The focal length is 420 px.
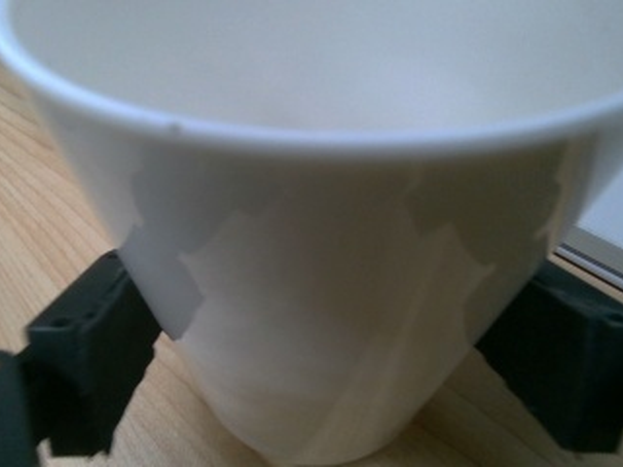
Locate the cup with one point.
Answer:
[329,242]

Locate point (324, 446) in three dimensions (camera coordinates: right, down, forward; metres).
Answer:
(0.002, 0.041, 0.081)

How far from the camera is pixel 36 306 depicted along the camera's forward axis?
132 mm

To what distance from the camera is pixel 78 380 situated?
60 mm

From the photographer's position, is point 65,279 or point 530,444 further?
point 65,279

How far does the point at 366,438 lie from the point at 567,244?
0.334ft

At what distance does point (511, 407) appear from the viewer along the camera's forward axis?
11.7 cm

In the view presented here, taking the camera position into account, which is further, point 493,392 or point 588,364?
point 493,392

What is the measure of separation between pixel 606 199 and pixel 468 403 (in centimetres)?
8.3

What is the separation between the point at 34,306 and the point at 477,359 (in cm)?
13.9

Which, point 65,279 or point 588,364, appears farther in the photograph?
point 65,279

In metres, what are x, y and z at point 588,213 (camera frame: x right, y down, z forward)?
(0.088, -0.007, 0.142)

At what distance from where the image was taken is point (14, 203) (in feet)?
0.53

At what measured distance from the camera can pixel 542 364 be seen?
0.07m

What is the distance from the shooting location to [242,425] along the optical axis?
0.08 meters

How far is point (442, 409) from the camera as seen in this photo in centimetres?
11.6

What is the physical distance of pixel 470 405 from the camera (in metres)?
0.12

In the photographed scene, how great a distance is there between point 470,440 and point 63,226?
5.98 inches
